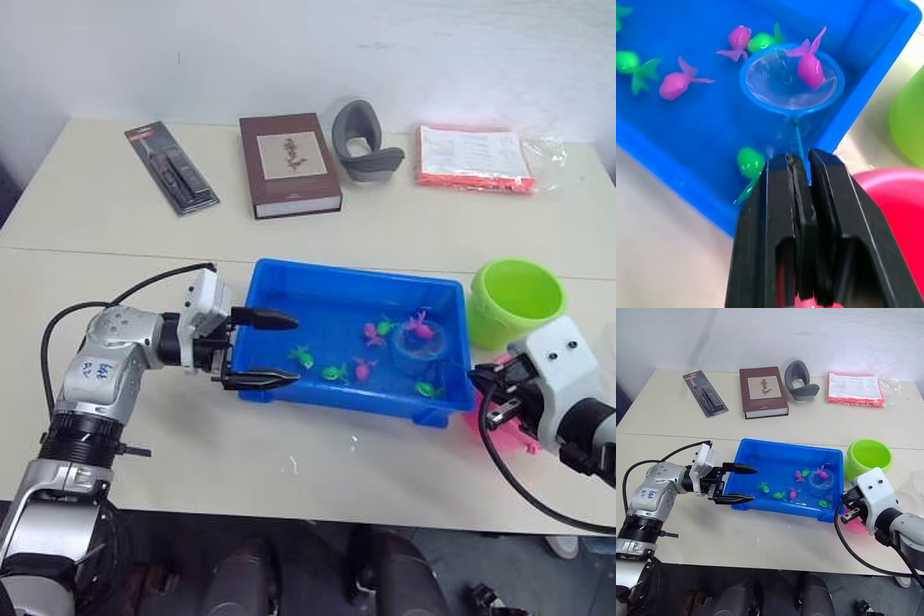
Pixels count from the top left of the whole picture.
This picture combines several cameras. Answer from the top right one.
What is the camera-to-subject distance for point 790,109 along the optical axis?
17.5 cm

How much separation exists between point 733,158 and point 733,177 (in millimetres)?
15

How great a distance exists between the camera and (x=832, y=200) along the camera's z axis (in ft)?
0.202

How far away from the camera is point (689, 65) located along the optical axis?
0.690ft

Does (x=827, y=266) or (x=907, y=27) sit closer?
(x=827, y=266)

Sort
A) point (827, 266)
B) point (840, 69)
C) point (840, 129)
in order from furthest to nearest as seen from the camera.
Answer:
point (840, 69), point (840, 129), point (827, 266)

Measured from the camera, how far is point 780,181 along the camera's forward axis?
68 mm

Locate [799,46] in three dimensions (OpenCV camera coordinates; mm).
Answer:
(23, -83, 192)

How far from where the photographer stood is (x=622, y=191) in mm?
194

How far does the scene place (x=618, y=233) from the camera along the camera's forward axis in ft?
0.609

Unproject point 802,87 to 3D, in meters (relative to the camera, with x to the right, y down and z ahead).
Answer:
(0.025, -0.049, 0.186)

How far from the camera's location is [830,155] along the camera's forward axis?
8.0cm

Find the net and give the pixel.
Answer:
(791, 80)

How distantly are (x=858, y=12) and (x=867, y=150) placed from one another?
0.110 m

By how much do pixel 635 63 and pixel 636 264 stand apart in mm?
150

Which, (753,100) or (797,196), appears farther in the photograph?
(753,100)

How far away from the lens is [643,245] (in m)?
0.185

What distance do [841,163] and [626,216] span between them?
0.178 metres

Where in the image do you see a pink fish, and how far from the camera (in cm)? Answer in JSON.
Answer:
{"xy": [809, 65], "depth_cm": 18.1}
